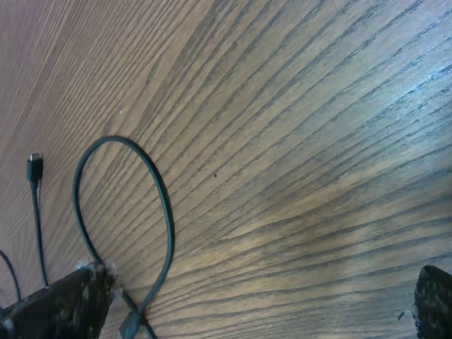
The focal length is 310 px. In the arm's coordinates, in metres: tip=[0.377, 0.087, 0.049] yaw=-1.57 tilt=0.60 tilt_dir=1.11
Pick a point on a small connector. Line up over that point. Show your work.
Small connector: at (34, 161)
Going straight down, the gripper lands at: (334, 223)
Offset right in the image ≈ -0.314 m
Offset up in the image ≈ 0.003 m
Image right, in the arm's axes = (cos(yaw), sin(yaw)) = (cos(-1.57), sin(-1.57)) = (0.001, -1.000)
Image up, in the arm's axes = (-sin(yaw), cos(yaw)) = (1.000, 0.001)
Move = offset right × image right + offset up × image up = -0.314 × (0.001, -1.000) + 0.003 × (1.000, 0.001) = (0.003, 0.314) m
New position = tip + move = (0.377, 0.087) + (0.003, 0.314) = (0.380, 0.401) m
Length of the move = √(0.003² + 0.314²) = 0.314 m
Lined up before the move (within 0.02 m)? 0.314 ≥ 0.02, so no
